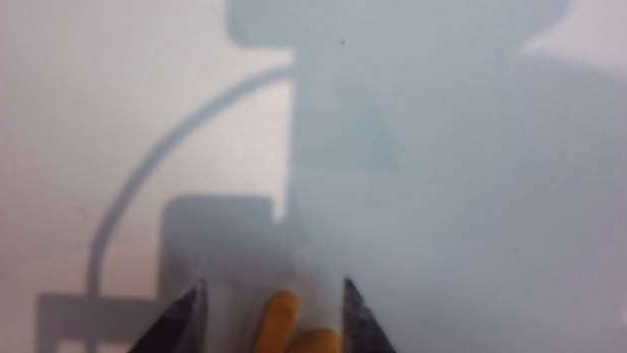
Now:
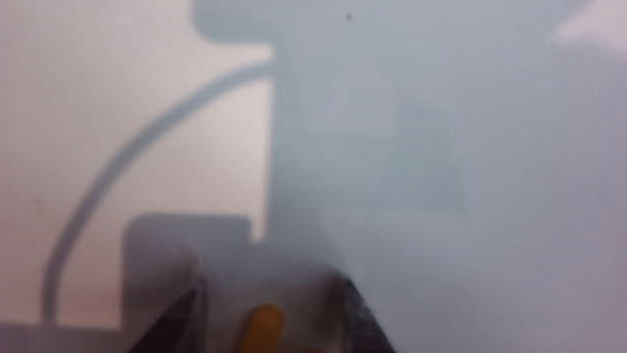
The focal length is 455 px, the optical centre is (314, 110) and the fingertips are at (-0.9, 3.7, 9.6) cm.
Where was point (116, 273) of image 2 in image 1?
[155, 248]
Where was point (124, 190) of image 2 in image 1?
[164, 174]
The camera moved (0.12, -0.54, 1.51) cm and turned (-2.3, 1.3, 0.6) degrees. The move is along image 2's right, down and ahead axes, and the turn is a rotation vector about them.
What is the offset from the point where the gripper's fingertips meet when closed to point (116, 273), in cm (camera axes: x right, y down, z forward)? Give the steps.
Match in image 1: (155, 248)
Lens distortion: small
Without the rotation = (155, 248) rotated by (2.3, -1.3, -0.6) degrees = (147, 231)
Disparity in y = 231 − 273 = -42 px
Pixels from centre = 231 − 110 = 121 px
Depth = (focal length × move down − pixels from centre × move ahead) / disparity = (455 × (-0.54) − 121 × 1.51) / (-42) = (-245.7 − 182.71) / (-42) = -428.41 / (-42) = 10.2 cm
Right of the camera = (x − centre x) × depth / focal length = (116 − 314) × 10.2 / 455 = -4.4 cm
Down from the camera = (y − centre y) × depth / focal length = (273 − 110) × 10.2 / 455 = 3.7 cm
Offset = (right, down, depth) − fingertips = (-4.4, 3.7, 10.2) − (-0.9, 3.7, 9.6) = (-3.5, 0.0, 0.6) cm
Between the fingers? maybe
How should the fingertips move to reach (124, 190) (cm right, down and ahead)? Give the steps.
Match in image 1: (164, 174)
Lens distortion: small
Without the rotation = (164, 174) rotated by (2.3, -1.3, -0.6) degrees = (154, 158)
Disparity in y = 158 − 190 = -32 px
Pixels from centre = 158 − 110 = 48 px
Depth = (focal length × move down − pixels from centre × move ahead) / disparity = (455 × (-0.54) − 48 × 1.51) / (-32) = (-245.7 − 72.48) / (-32) = -318.18 / (-32) = 9.9 cm
Right of the camera = (x − centre x) × depth / focal length = (124 − 314) × 9.9 / 455 = -4.1 cm
Down from the camera = (y − centre y) × depth / focal length = (190 − 110) × 9.9 / 455 = 1.7 cm
Offset = (right, down, depth) − fingertips = (-4.1, 1.7, 9.9) − (-0.9, 3.7, 9.6) = (-3.2, -2.0, 0.3) cm
Between the fingers? maybe
